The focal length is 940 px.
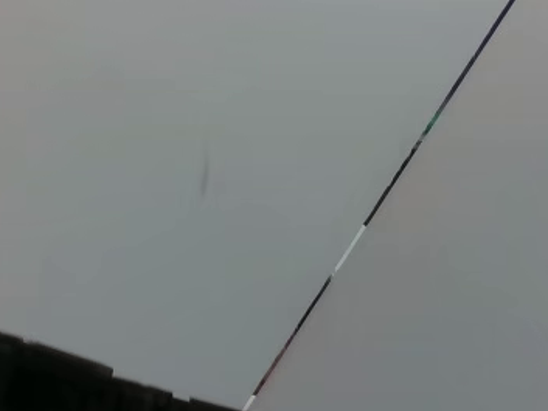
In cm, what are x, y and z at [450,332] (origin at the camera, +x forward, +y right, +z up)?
(77.9, 14.9, -10.7)

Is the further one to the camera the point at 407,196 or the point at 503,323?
the point at 407,196

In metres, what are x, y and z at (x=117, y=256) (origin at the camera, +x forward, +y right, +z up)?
(0.772, -0.127, -0.042)

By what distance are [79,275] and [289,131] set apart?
22.3 centimetres

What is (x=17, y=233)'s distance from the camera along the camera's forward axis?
0.730 m

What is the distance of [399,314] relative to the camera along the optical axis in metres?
0.818

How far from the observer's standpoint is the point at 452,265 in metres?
0.815

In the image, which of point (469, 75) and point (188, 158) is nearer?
point (188, 158)

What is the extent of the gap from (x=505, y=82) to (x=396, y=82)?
0.105m

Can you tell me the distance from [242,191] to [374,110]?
0.158m

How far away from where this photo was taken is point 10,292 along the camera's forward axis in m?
0.732

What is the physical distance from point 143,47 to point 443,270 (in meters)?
0.316

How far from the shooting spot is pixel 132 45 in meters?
0.761

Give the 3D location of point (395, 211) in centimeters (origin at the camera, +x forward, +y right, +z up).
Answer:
(88.4, 11.5, -0.6)

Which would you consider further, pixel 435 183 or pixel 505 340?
pixel 435 183

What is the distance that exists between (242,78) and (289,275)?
0.600 feet

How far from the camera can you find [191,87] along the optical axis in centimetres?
79.0

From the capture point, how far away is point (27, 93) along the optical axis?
72.5 cm

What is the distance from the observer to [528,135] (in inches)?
33.28

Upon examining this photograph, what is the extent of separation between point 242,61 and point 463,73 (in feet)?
0.798

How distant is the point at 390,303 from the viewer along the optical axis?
829 millimetres
